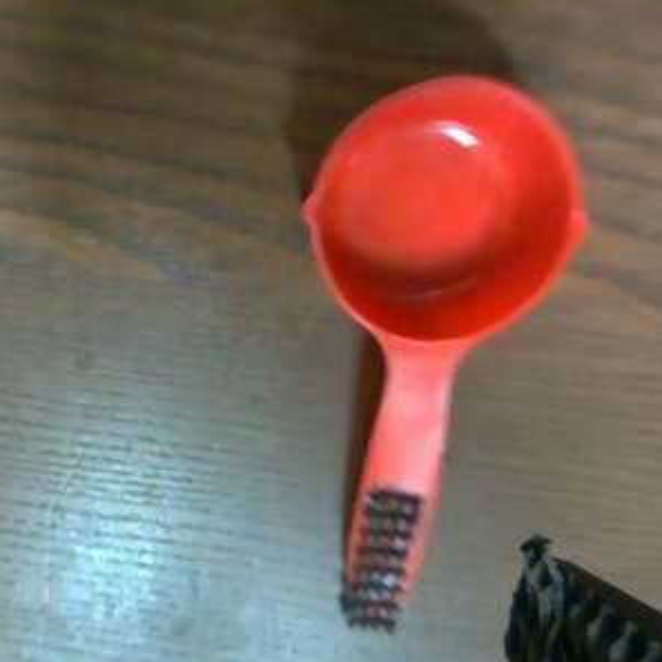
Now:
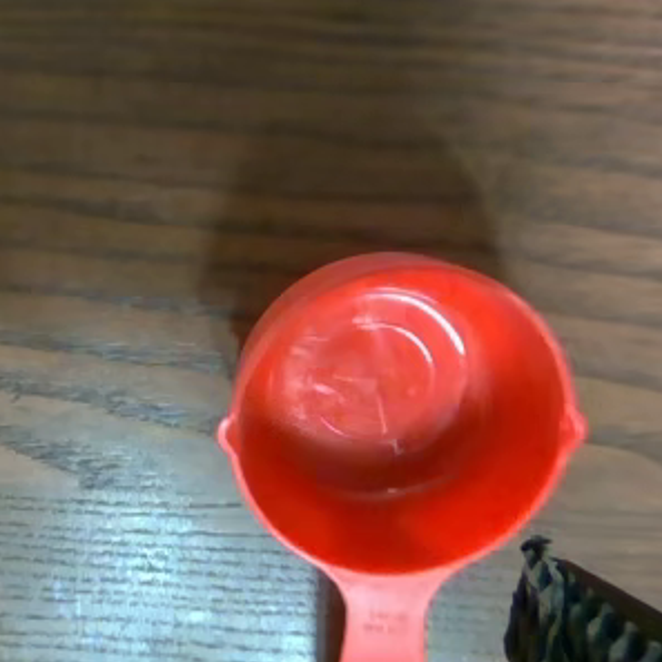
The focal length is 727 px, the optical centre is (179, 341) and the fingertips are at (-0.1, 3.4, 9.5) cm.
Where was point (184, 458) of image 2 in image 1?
[261, 262]
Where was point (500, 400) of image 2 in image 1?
[523, 205]
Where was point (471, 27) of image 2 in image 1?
out of view
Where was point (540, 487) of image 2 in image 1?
[550, 270]
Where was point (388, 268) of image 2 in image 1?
[444, 90]
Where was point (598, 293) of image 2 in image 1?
[598, 151]
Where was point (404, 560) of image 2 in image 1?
[438, 332]
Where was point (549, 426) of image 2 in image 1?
[559, 222]
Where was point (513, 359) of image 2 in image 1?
[536, 170]
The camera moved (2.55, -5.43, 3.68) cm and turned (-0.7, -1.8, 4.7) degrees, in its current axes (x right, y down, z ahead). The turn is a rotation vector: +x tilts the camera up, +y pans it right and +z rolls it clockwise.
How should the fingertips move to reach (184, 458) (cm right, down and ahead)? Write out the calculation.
Same point in image 1: (261, 262)
Lens distortion: small
With the camera's turn undone = (261, 262) rotated by (0.7, 1.8, -4.7) degrees = (277, 245)
Disparity in y = 245 − 458 = -213 px
Pixels from centre = 245 − 341 = -96 px
Depth = (focal length × move down − pixels from centre × move ahead) ÷ disparity = (727 × (-5.43) − (-96) × 3.68) ÷ (-213) = (-3947.61 − (-353.28)) ÷ (-213) = -3594.33 ÷ (-213) = 16.9 cm
Right of the camera = (x − centre x) × depth ÷ focal length = (184 − 179) × 16.9 ÷ 727 = 0.1 cm
Down from the camera = (y − centre y) × depth ÷ focal length = (458 − 341) × 16.9 ÷ 727 = 2.7 cm
Offset = (right, down, depth) − fingertips = (0.1, 2.7, 16.9) − (-0.1, 3.4, 9.5) = (0.2, -0.7, 7.4) cm
If I closed now, would that point be between the fingertips? no
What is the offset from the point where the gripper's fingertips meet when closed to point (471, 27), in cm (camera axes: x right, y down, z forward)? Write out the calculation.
Same point in image 1: out of view, so can't triangulate
Estimated depth ≈ 15.3 cm
Right of the camera = (x − centre x) × depth ÷ focal length = (471 − 179) × 15.3 ÷ 727 = 6.1 cm
Down from the camera = (y − centre y) × depth ÷ focal length = (27 − 341) × 15.3 ÷ 727 = -6.6 cm
Offset = (right, down, depth) − fingertips = (6.1, -6.6, 15.3) − (-0.1, 3.4, 9.5) = (6.2, -10.0, 5.8) cm
If I closed now, would that point be between the fingertips? no
